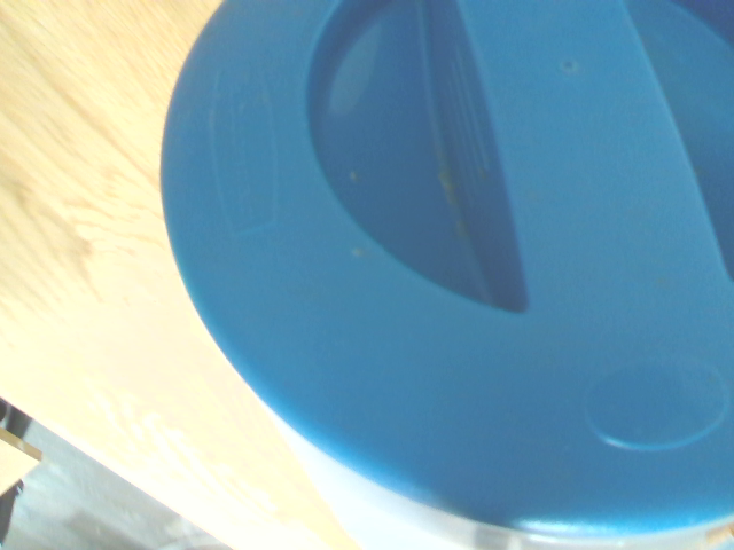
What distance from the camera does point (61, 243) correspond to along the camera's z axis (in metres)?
0.35

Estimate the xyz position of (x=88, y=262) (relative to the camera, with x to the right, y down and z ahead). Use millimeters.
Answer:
(-144, -7, 363)

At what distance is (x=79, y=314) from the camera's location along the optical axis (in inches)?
14.87

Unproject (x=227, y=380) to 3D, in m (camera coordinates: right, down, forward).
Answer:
(-0.083, 0.063, 0.417)

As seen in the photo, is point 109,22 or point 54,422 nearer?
point 109,22

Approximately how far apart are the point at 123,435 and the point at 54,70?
22.0 centimetres

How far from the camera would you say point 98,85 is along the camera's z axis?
31.7 cm

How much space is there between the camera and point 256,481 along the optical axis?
1.518ft

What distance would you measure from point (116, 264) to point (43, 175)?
2.24 inches

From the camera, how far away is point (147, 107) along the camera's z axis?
325 millimetres

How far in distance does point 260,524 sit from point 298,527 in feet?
0.09

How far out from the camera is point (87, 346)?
38.9 centimetres

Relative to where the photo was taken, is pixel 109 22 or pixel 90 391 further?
pixel 90 391

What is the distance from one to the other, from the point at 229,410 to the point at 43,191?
0.17 metres

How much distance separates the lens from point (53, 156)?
33.1 centimetres

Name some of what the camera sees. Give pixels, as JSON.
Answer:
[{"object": "blue lid", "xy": [459, 264]}]

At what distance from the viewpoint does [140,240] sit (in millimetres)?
360

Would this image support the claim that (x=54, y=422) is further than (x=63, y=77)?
Yes
